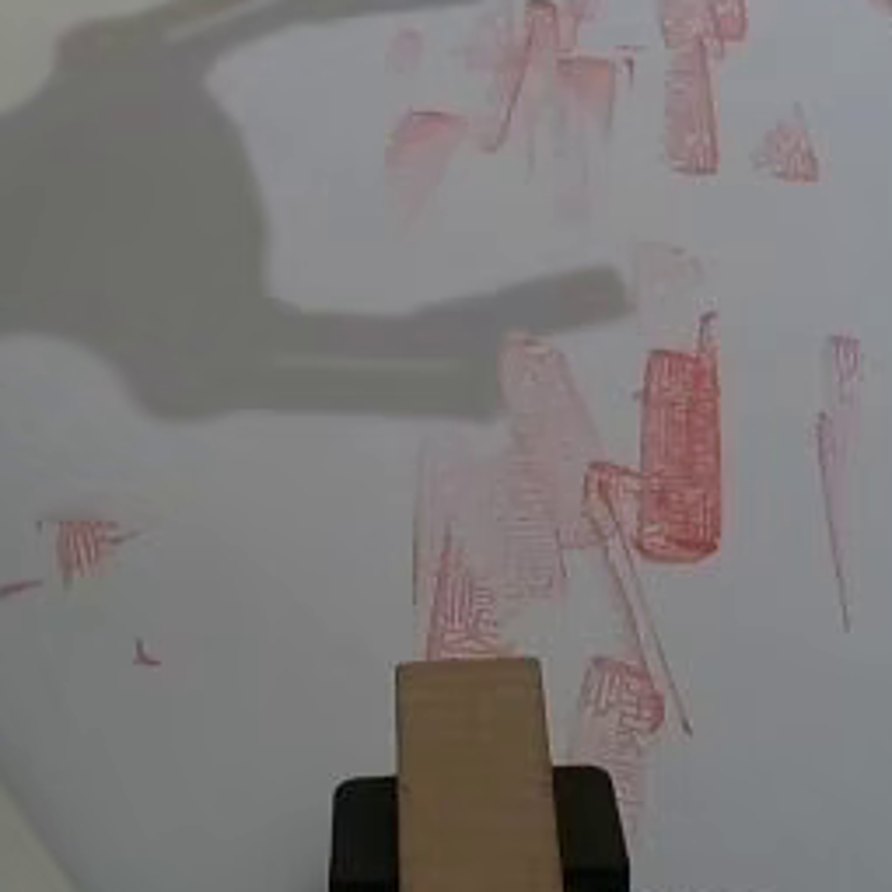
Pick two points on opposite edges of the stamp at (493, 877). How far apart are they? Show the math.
Actual size ≈ 1.8 cm
Edges: (397, 882), (565, 874)
Size in pixels = √((565 - 397)² + (882 - 874)²) = 168 px
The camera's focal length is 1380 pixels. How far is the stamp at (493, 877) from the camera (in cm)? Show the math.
Distance = focal length × actual size / size in pixels = 1380 × 1.8 / 168 = 14.8 cm
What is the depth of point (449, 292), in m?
0.25
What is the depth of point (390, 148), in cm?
26.6
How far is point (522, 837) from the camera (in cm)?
15.0
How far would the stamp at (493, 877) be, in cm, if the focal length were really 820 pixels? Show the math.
Distance = focal length × actual size / size in pixels = 820 × 1.8 / 168 = 8.8 cm
